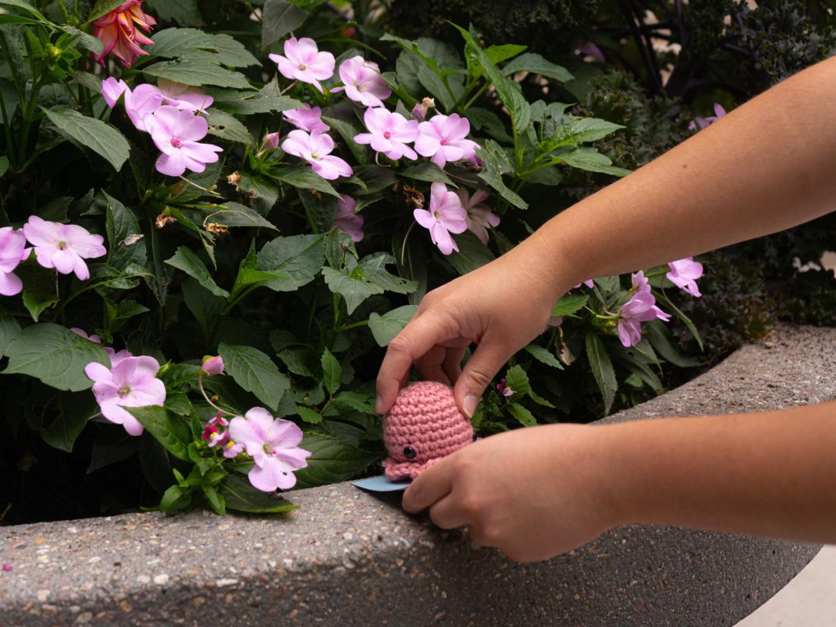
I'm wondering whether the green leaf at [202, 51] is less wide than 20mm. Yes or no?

No

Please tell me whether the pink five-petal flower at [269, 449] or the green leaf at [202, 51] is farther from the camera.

green leaf

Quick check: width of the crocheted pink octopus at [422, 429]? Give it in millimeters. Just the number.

47

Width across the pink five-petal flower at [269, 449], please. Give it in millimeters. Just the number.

52

